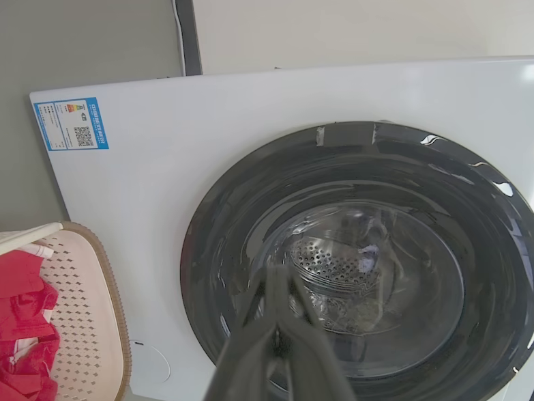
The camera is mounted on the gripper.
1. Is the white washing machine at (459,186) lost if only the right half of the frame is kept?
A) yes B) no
B
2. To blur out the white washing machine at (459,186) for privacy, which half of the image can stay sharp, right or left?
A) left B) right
A
